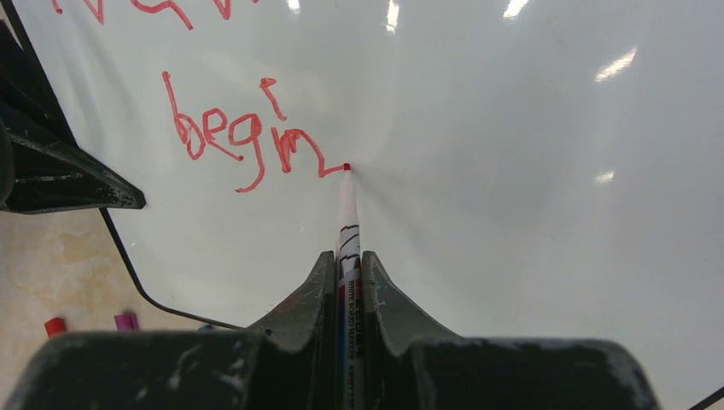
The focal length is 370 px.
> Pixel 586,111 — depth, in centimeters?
approx. 14.3 cm
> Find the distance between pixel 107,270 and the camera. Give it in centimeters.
approx. 33.5 cm
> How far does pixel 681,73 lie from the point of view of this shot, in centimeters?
approx. 12.8 cm
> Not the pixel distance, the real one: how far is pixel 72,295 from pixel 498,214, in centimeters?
approx. 37.3 cm
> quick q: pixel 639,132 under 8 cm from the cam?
no
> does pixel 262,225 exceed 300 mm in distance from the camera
no
